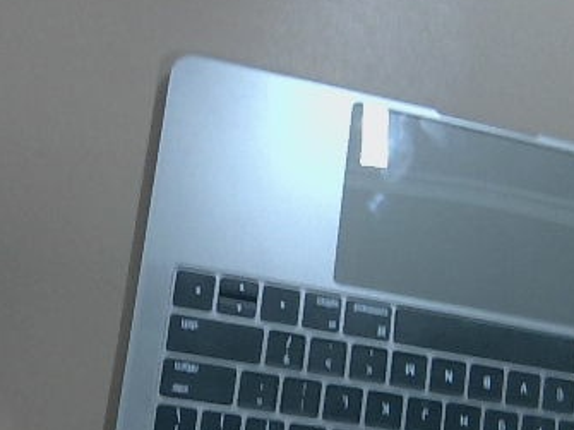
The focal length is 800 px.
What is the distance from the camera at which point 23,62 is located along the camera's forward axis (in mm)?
340

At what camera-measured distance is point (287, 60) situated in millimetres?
379

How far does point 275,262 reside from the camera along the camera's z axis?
1.146 feet

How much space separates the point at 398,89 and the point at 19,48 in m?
0.176

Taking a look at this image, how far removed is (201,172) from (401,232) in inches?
3.78

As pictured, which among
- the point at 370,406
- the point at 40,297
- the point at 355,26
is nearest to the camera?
the point at 40,297

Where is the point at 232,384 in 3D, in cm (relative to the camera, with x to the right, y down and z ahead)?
(-2.3, 7.2, 33.1)

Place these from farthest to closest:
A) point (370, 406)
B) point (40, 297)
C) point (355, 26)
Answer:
1. point (355, 26)
2. point (370, 406)
3. point (40, 297)

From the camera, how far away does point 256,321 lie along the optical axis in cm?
34.2

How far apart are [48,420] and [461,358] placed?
0.607 feet

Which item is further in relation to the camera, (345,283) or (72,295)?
(345,283)

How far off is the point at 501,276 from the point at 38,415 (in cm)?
21.8

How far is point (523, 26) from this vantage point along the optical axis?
42.3 cm

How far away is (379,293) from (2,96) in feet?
0.608

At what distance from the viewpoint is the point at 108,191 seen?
1.115 ft

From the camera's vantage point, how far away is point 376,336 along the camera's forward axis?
0.355m

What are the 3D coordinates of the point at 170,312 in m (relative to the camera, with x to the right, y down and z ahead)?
(-0.049, 0.041, 0.332)

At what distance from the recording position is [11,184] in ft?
1.075

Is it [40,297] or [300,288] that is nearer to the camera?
[40,297]

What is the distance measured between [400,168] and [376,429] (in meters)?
0.119

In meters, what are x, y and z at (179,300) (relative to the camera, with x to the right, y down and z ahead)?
(-0.045, 0.036, 0.333)

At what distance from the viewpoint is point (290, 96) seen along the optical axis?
1.210 ft

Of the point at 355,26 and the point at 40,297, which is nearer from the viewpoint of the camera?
the point at 40,297
